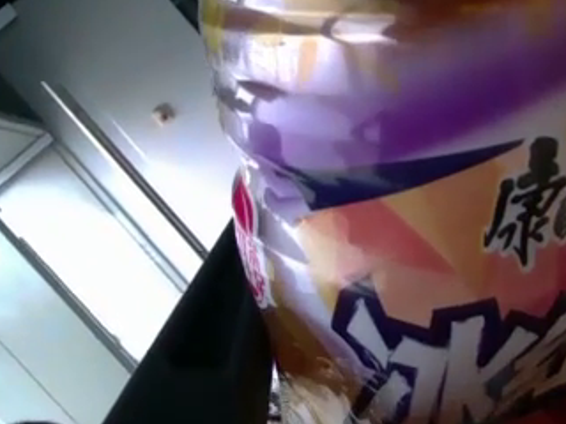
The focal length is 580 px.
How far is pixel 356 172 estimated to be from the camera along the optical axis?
0.208 ft

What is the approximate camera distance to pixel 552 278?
0.219ft

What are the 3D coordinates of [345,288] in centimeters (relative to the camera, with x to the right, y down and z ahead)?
(0.8, 1.0, 7.1)

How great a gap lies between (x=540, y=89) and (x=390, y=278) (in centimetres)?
2.7

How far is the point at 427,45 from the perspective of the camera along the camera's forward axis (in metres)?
0.06

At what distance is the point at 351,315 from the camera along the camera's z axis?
0.07 m

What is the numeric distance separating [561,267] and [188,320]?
0.05m

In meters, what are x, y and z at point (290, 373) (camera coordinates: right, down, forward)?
(0.001, 0.025, 0.089)

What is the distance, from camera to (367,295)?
7.0 centimetres

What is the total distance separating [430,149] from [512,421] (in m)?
0.04

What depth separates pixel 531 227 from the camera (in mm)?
63

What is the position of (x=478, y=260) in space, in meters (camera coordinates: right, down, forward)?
(0.023, 0.006, 0.065)

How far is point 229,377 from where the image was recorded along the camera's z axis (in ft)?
0.26

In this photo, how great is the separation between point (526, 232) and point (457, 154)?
0.01 metres

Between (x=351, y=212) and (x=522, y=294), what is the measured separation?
0.077 ft

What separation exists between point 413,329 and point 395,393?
0.01 metres

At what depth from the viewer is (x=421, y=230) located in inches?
2.52

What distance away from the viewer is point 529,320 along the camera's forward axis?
0.227 feet

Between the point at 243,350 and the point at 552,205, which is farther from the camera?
the point at 243,350
